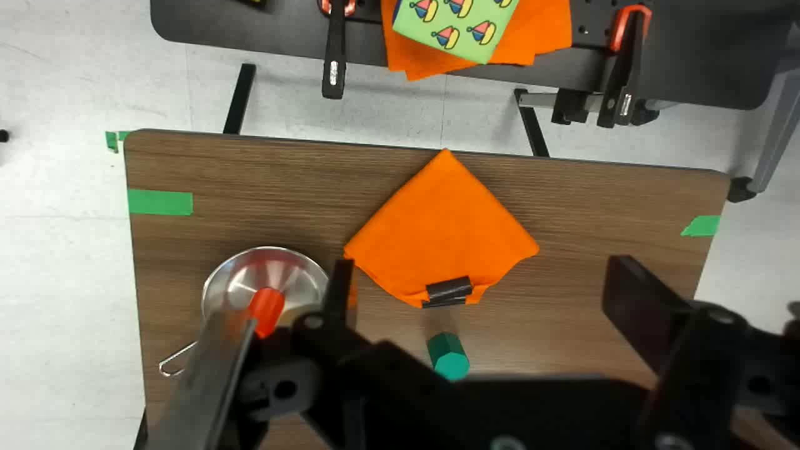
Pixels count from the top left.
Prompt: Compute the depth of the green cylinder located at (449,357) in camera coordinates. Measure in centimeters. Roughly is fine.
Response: 49 cm.

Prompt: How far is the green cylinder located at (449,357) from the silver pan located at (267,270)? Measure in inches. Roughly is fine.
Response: 8 in.

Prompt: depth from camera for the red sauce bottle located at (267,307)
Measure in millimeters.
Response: 453 mm.

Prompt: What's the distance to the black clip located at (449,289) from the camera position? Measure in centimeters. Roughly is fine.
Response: 47 cm.

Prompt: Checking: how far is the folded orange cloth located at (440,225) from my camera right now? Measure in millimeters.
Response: 459 mm.

